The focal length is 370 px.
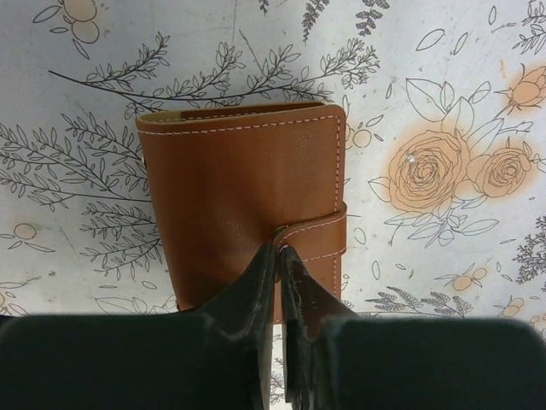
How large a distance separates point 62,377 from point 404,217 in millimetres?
171

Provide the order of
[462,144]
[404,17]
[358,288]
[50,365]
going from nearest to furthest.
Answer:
1. [50,365]
2. [404,17]
3. [462,144]
4. [358,288]

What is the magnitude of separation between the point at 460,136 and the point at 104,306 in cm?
18.6

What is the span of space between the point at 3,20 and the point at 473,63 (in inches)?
6.85

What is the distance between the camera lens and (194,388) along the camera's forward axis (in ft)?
0.114

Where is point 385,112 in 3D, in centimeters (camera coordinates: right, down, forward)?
(4.7, -3.9, 15.5)

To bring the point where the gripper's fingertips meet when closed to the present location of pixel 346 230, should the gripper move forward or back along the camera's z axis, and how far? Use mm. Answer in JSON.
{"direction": "forward", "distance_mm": 30}

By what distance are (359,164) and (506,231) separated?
0.096 m

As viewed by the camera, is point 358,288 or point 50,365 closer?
point 50,365

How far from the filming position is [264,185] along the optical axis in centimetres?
14.3

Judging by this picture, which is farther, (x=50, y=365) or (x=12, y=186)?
(x=12, y=186)

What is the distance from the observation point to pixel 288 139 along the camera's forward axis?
0.444 ft

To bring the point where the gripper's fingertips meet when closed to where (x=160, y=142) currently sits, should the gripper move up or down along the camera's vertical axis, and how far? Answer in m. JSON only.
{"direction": "up", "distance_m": 0.042}

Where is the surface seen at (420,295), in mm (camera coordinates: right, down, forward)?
(83, 51, 205)

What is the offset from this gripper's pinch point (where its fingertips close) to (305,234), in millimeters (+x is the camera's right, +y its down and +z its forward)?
(12, -8, 4)

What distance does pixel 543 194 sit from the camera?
186mm

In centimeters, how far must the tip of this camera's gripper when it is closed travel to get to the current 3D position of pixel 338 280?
4.1

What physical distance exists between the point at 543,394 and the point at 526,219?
0.651 ft

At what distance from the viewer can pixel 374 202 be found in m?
0.174

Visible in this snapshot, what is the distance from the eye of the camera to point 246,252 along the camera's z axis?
0.157 m

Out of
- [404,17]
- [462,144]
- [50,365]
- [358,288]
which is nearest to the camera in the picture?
[50,365]

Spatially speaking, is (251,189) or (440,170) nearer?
(251,189)

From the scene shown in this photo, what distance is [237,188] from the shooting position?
14.2cm

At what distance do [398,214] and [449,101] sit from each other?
0.056m

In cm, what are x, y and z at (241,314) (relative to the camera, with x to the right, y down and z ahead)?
(-0.7, 2.4, 8.0)

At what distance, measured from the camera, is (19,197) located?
0.150m

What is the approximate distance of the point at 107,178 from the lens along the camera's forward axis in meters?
0.152
